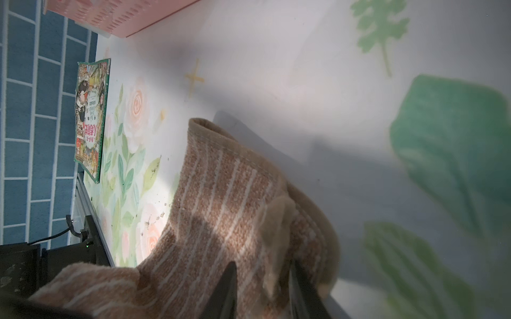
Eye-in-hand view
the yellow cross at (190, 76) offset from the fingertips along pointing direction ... 11.8 centimetres
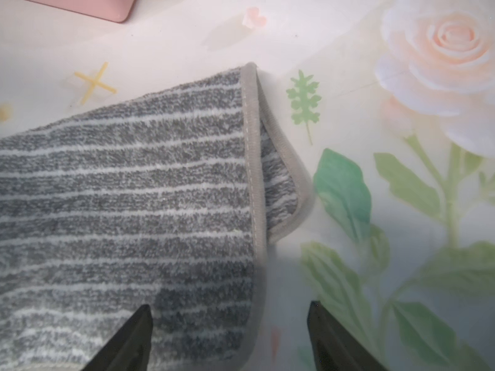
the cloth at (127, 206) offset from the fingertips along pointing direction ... 3.8 centimetres
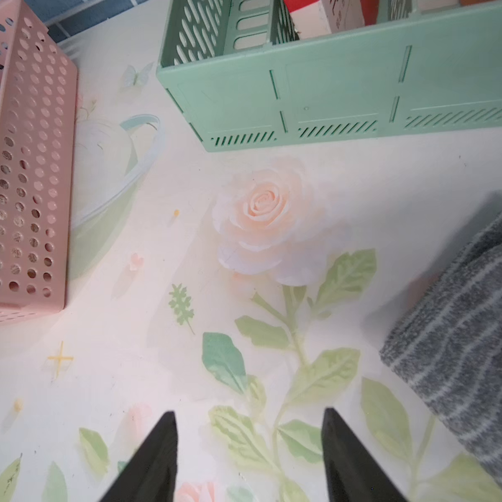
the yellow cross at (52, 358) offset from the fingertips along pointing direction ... 14.8 centimetres
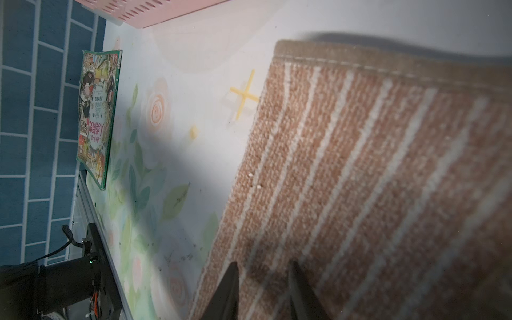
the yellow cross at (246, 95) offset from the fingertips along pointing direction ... 6.5 centimetres
